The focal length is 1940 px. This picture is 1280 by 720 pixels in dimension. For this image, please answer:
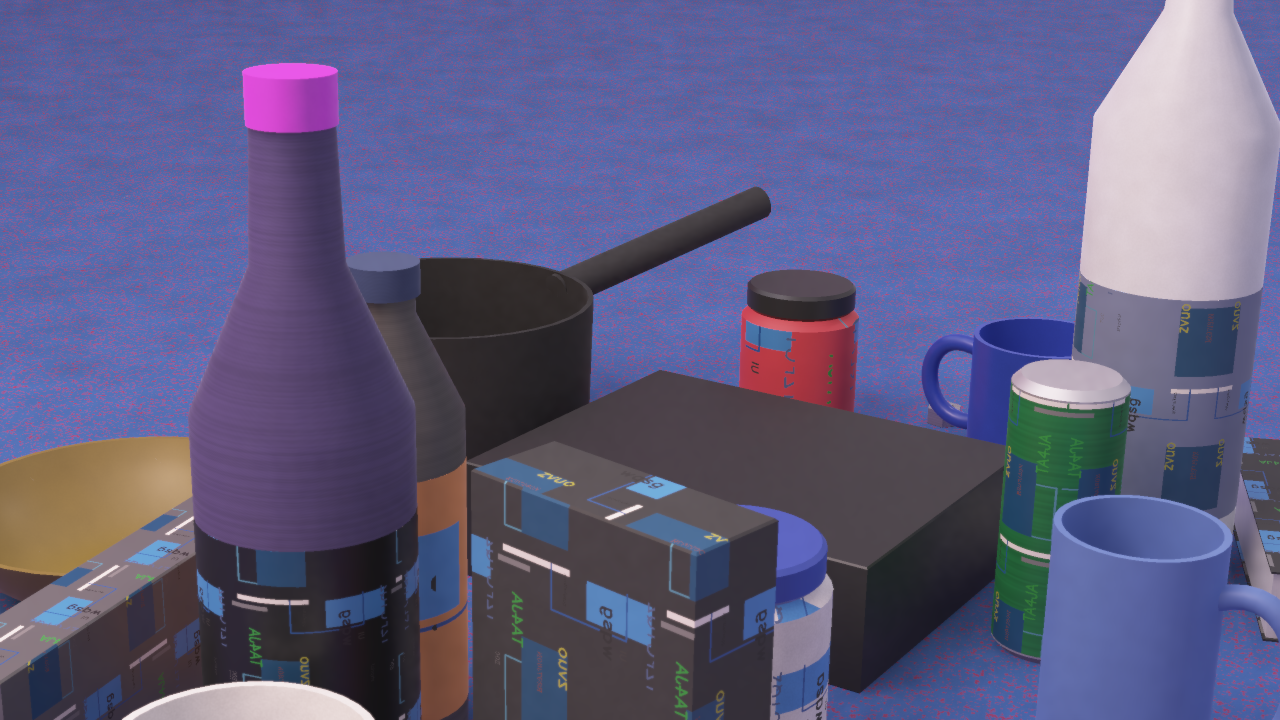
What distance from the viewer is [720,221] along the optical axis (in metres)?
1.24

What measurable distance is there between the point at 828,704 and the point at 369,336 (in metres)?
0.32

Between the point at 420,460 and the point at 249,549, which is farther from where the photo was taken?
the point at 420,460

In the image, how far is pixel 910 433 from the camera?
3.318ft

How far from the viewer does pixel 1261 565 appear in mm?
955

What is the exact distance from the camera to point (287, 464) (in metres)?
0.62

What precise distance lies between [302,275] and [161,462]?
43.7cm

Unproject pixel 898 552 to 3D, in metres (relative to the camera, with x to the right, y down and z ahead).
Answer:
(0.116, 0.087, 0.873)

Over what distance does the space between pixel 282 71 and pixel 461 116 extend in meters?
1.53

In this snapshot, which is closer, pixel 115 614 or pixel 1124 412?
pixel 115 614

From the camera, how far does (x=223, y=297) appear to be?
1446 millimetres

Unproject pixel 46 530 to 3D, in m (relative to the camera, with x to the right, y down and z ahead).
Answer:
(-0.303, 0.087, 0.992)

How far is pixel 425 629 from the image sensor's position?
789 mm

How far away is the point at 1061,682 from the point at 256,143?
37.9 centimetres

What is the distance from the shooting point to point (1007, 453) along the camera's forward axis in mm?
886

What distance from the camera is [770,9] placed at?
3.01 meters

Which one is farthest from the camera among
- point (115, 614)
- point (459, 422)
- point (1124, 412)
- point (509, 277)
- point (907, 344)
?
point (907, 344)
